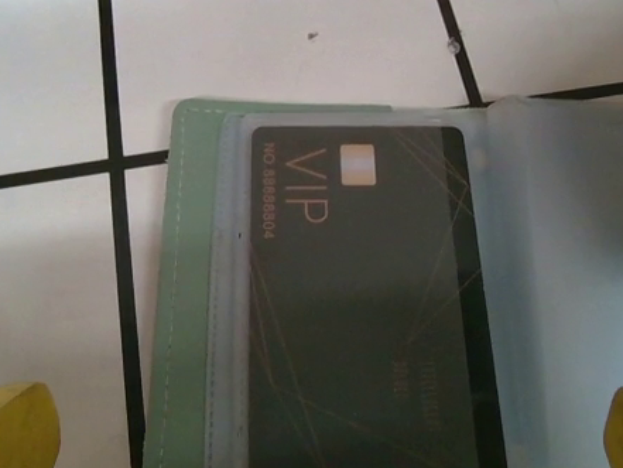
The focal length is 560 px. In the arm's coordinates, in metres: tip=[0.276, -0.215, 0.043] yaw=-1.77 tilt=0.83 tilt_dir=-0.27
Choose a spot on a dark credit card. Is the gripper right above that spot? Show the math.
Dark credit card: at (375, 398)
Where the gripper would land: (320, 416)
Gap right in the picture ~ 0.013 m
Gap up in the picture ~ 0.004 m
Picture right, in the arm's axes = (cos(yaw), sin(yaw)) = (cos(-1.77), sin(-1.77)) = (-0.198, -0.980)
Picture up, in the arm's axes = (-sin(yaw), cos(yaw)) = (0.980, -0.198)
Move = gap right * picture right + gap up * picture up = 0.013 * (-0.198, -0.980) + 0.004 * (0.980, -0.198) = (0.001, -0.014) m
Goal = tip + move = (0.276, -0.215) + (0.001, -0.014) = (0.277, -0.229) m
Distance to move = sqrt(0.001**2 + (-0.014)**2) = 0.014 m
Lined up (within 0.02 m)? 0.014 < 0.02, so yes
